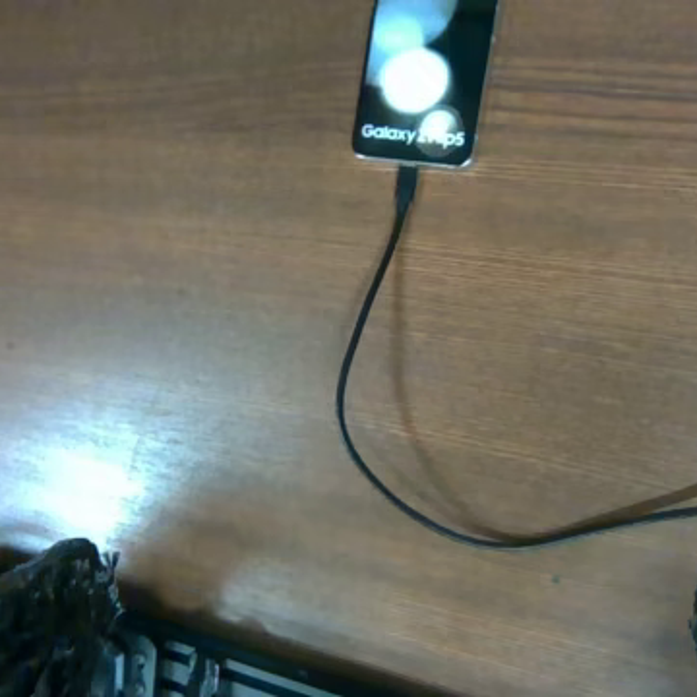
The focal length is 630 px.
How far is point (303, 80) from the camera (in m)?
0.37
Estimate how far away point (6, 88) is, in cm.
44.3
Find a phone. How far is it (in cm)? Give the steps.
Location: (430, 35)
Edge pixels: (364, 69), (483, 86)
Span in pixels = √((483 - 364)² + (86 - 69)²) = 120 px
Physical span ≈ 6.9 cm
Depth = focal length · physical span / span in pixels = 630 · 6.9 / 120 = 36.2 cm
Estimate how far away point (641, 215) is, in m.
0.31
